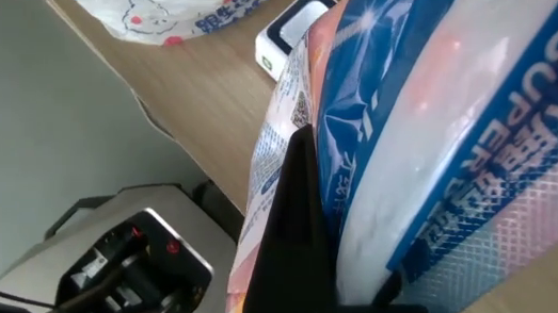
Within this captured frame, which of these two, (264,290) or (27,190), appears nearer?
(264,290)

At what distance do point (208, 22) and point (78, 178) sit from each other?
0.987m

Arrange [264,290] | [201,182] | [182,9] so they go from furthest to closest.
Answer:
[201,182], [182,9], [264,290]

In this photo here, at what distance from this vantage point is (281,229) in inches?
3.14

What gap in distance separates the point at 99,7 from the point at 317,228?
48.3 centimetres

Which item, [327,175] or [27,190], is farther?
[27,190]

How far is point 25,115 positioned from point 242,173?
4.005 ft

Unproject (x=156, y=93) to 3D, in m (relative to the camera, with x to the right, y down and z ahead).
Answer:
(-0.164, -0.086, 0.473)

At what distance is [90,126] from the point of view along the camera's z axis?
4.131ft

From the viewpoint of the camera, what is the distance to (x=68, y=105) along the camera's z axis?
4.215ft

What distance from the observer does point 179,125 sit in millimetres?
460

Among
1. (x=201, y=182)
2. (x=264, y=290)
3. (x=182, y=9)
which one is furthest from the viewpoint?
(x=201, y=182)

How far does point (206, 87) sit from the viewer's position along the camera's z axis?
47.4 cm

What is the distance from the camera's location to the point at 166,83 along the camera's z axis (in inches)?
18.79

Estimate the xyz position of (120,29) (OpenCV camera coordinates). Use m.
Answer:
(-0.208, -0.167, 0.463)

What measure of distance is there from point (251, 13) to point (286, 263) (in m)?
0.490

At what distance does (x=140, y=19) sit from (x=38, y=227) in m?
1.052

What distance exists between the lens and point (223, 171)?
441 millimetres

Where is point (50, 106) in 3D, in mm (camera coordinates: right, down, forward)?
(-827, -180, 1286)

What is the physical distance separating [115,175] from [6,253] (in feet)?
1.398

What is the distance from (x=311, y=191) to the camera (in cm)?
8.4

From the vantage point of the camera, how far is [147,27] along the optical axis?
17.67 inches

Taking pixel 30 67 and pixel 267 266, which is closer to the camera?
pixel 267 266
